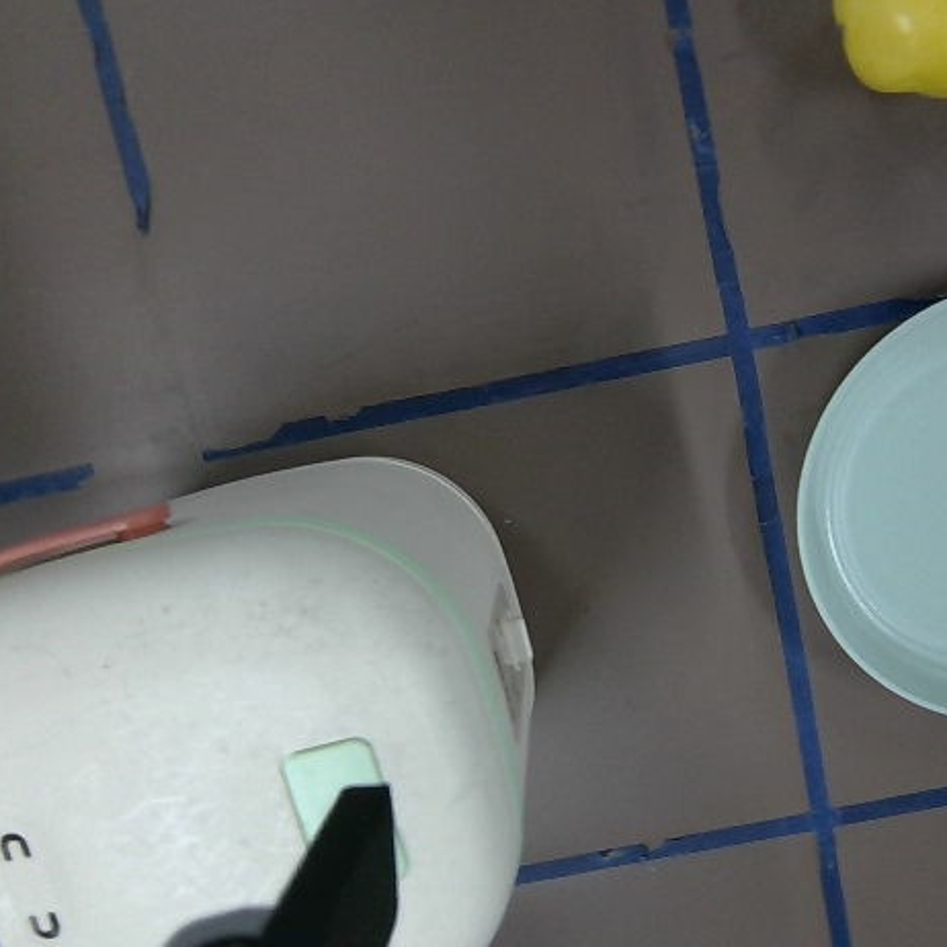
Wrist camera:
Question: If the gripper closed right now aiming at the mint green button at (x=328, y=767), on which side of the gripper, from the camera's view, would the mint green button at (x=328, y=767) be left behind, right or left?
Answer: Left

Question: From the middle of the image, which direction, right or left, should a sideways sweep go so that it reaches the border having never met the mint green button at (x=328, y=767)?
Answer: Right

